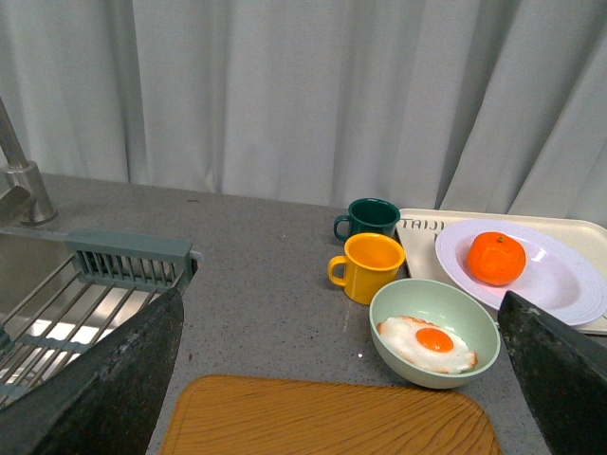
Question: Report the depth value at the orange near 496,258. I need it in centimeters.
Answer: ~50.9 centimeters

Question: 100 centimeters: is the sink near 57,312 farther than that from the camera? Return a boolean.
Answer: false

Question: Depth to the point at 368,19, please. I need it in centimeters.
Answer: ~53.5 centimeters

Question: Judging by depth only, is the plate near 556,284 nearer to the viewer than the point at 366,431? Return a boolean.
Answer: false

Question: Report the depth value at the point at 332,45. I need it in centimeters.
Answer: ~54.9 centimeters

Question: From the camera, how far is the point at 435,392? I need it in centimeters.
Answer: ~37.3 centimeters

